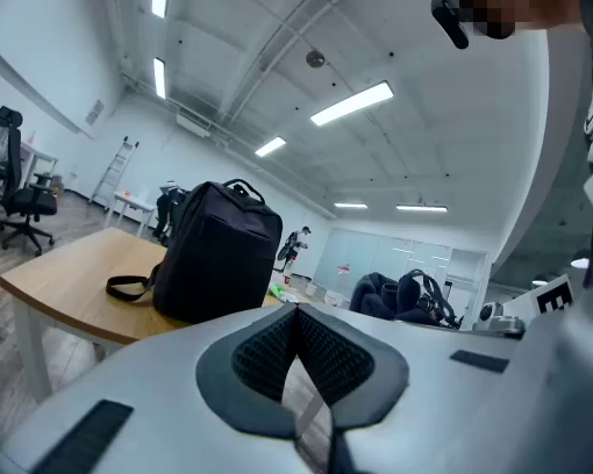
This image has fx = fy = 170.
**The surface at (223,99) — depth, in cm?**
~300 centimeters.

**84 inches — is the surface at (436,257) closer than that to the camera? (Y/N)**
N.

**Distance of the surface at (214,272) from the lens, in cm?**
~43 centimeters.

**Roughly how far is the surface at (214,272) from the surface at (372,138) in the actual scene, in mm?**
~3996 millimeters.

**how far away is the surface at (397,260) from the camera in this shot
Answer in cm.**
~494 centimeters.

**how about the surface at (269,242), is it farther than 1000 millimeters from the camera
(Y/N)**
N.

